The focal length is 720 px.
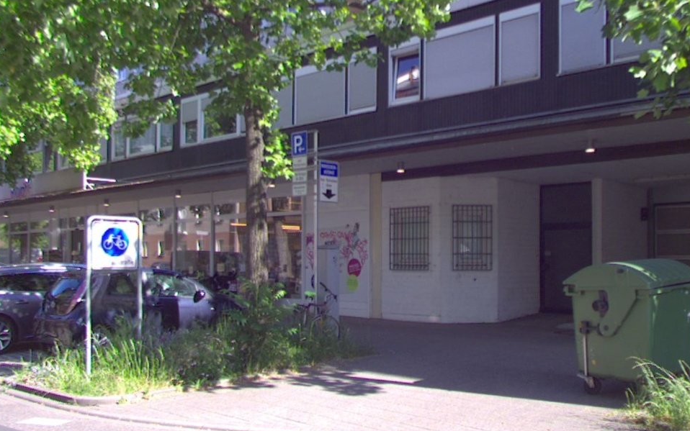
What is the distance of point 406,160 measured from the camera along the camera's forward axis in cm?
1522

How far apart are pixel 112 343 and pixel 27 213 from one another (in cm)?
2291

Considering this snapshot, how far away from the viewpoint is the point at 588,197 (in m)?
16.6

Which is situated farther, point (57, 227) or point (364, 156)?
point (57, 227)

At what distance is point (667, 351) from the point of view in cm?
737

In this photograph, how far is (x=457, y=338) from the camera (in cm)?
1351

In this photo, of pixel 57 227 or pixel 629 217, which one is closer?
pixel 629 217

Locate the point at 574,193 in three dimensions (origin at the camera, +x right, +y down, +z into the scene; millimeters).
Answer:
(5509, -520, 16963)

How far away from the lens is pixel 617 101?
13.4 m

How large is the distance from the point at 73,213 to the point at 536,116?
21.0 metres

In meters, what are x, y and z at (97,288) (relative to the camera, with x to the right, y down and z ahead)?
(-3.13, 0.92, 9.30)

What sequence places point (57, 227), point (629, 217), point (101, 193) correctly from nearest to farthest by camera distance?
1. point (629, 217)
2. point (101, 193)
3. point (57, 227)

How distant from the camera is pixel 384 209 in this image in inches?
688

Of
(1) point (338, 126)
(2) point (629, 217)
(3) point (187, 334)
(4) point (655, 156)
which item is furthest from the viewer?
(1) point (338, 126)

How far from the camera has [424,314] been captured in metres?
16.4

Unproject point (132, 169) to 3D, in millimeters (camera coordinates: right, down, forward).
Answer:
(-7502, -1564, 26034)

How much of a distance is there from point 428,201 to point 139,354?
8711 mm

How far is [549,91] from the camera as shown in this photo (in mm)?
14457

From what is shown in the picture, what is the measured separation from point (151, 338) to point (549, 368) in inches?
224

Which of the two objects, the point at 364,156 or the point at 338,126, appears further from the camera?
the point at 338,126

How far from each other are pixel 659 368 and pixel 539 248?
34.2ft

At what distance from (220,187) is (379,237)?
5.39 m

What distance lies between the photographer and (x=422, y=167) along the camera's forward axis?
1631 centimetres
